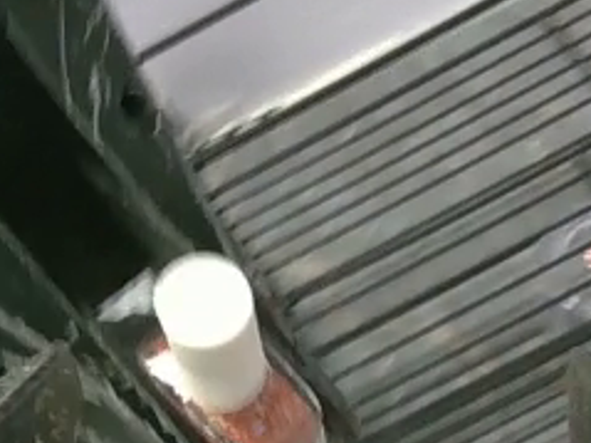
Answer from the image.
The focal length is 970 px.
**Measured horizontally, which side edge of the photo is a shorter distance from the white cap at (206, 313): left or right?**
left

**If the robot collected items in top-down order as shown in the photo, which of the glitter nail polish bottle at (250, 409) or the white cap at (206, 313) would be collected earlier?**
the white cap

